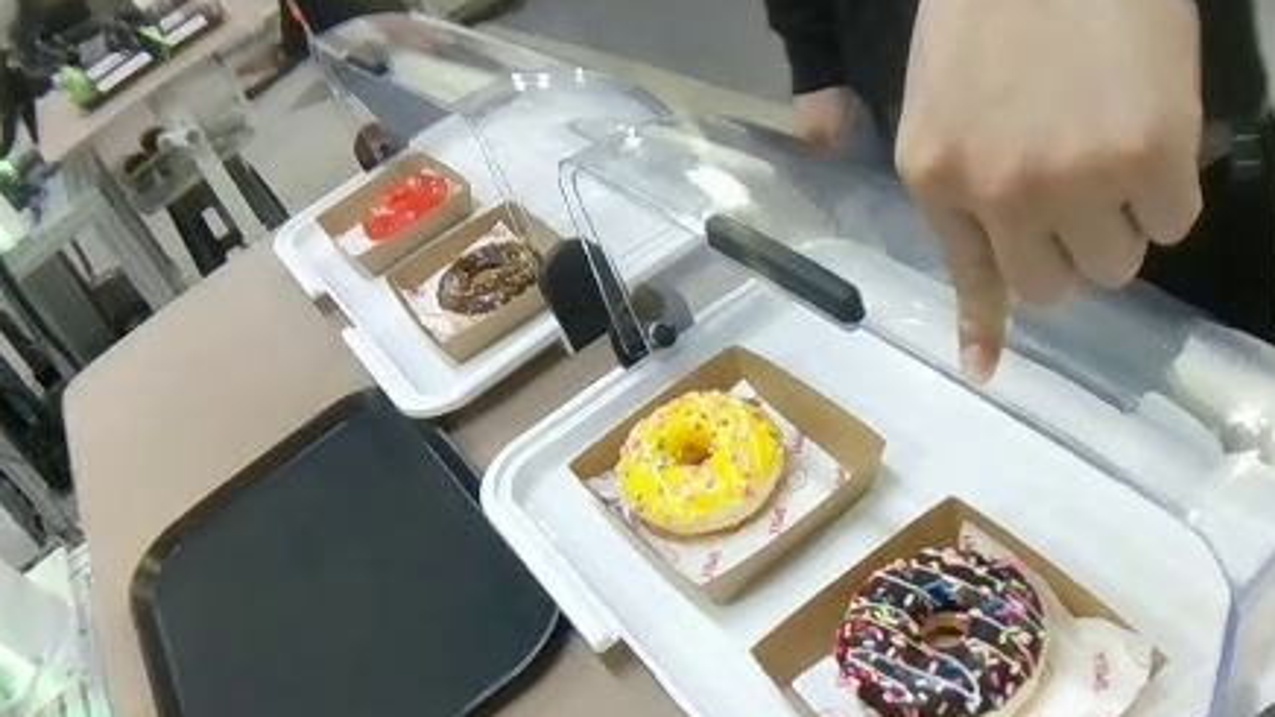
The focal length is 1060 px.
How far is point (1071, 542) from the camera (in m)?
0.49
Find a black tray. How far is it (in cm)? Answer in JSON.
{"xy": [337, 610], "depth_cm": 65.2}
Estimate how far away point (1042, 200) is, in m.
0.26
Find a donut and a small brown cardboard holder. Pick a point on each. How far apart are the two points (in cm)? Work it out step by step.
Donut: at (700, 463), depth ≈ 57.6 cm
Small brown cardboard holder: at (858, 449), depth ≈ 55.4 cm
Gap in the image plane ≈ 8.4 cm
Depth gap = 57.6 - 55.4 = 2.2 cm
Total distance = √(gap in the image plane² + depth gap²) = √(8.4² + 2.2²) = 8.7 cm
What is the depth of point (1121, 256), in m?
0.27
